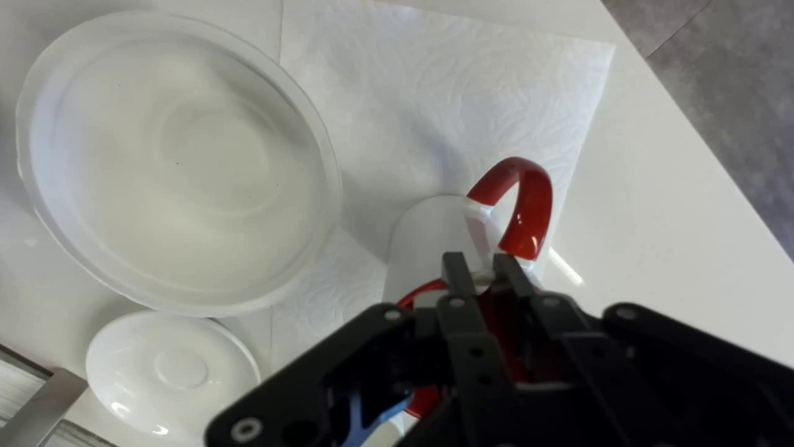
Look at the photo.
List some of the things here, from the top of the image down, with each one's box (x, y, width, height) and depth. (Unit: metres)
1. white paper towel: [272, 0, 341, 368], 0.259 m
2. large white bowl: [17, 12, 325, 305], 0.270 m
3. small white saucer: [86, 311, 175, 134], 0.332 m

